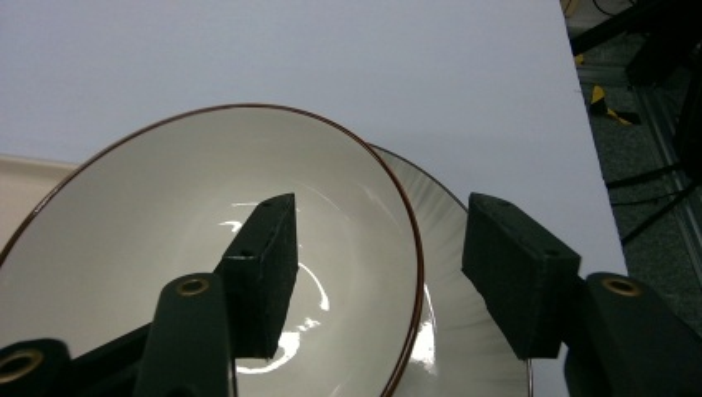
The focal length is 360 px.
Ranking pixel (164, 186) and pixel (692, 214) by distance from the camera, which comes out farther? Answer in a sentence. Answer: Pixel (692, 214) is more distant.
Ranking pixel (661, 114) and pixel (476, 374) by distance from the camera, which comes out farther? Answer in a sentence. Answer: Pixel (661, 114) is more distant.
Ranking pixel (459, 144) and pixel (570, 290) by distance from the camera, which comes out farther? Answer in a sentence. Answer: Pixel (459, 144) is more distant.
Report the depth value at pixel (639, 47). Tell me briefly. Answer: 122.7 cm or so.
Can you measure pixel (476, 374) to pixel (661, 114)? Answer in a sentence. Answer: The distance is about 133.3 cm.
